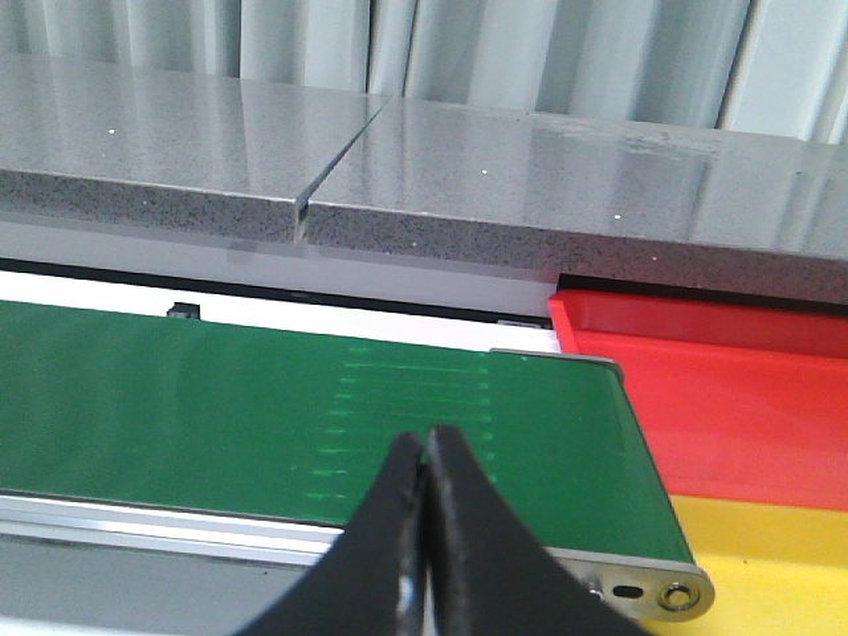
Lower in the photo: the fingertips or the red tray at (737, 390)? The fingertips
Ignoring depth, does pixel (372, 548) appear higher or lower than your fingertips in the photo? Lower
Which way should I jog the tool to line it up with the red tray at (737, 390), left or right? Right
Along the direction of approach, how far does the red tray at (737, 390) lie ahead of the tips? 13.4 in
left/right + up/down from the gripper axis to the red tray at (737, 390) Right by 9.4 in, then down by 6.5 in
